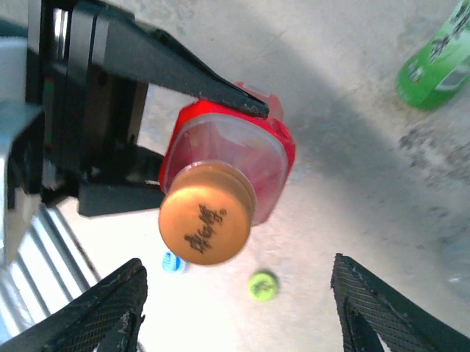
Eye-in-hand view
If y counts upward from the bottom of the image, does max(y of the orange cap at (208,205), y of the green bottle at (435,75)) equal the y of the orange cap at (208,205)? no
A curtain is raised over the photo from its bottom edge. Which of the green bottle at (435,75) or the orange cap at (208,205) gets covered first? the orange cap
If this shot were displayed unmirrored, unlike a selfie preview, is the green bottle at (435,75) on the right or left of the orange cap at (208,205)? right
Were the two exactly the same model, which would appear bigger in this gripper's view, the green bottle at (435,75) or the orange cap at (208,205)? the orange cap
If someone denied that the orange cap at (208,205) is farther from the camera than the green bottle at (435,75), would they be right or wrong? right
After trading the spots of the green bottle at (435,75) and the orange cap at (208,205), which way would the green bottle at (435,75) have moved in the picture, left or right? left
